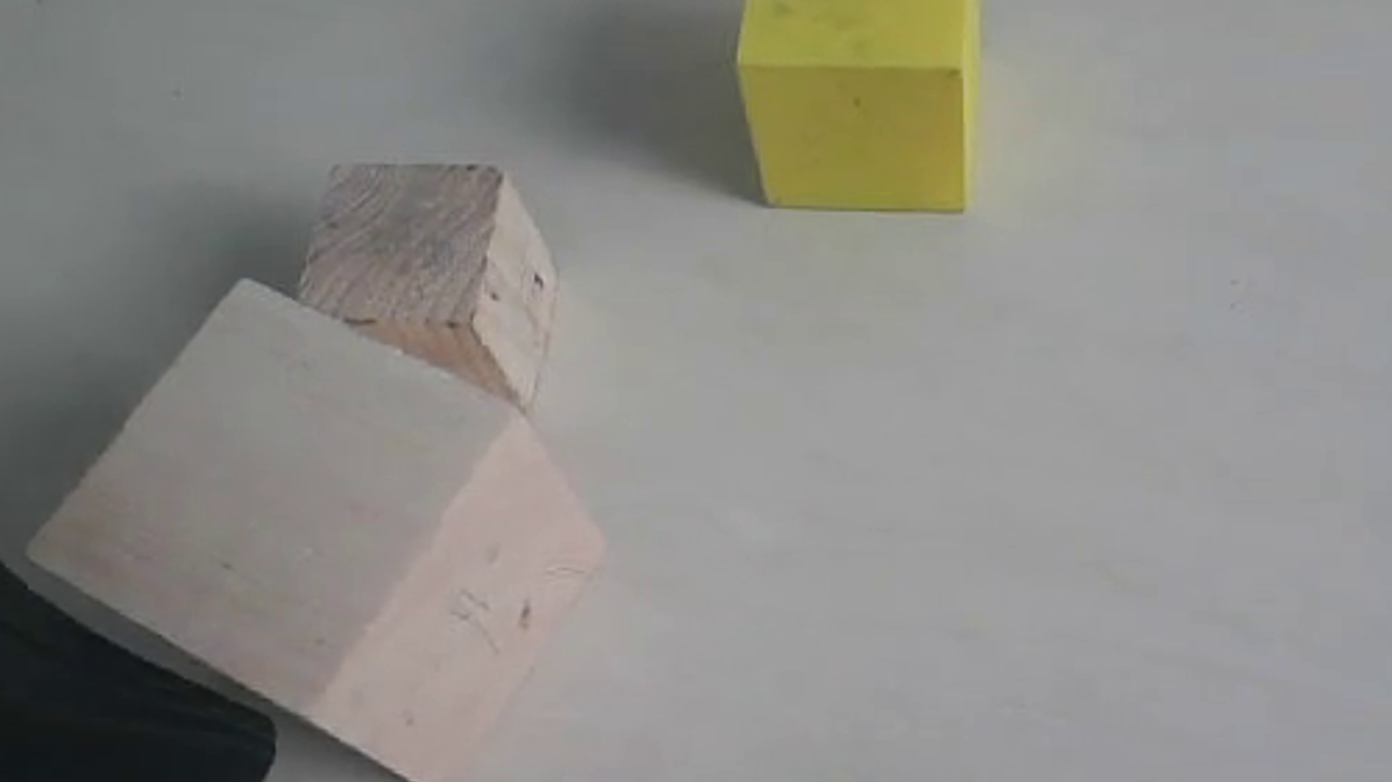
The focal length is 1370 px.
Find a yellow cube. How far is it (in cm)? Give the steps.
Position in the image: (858, 51)
Endpoints: (739, 55), (975, 55)
Apparent size = 975 − 739 = 236 px
True size ≈ 6.2 cm
Distance from the camera = focal length × true size ÷ apparent size = 1370 × 6.2 ÷ 236 = 36.0 cm
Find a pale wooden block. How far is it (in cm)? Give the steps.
Position in the image: (332, 519)
Endpoints: (140, 405), (538, 639)
Apparent size = √((538 − 140)² + (639 − 405)²) = 462 px
True size ≈ 10.5 cm
Distance from the camera = focal length × true size ÷ apparent size = 1370 × 10.5 ÷ 462 = 31.1 cm
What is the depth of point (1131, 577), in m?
0.355
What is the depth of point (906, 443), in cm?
37.9
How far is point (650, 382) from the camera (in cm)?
39.6
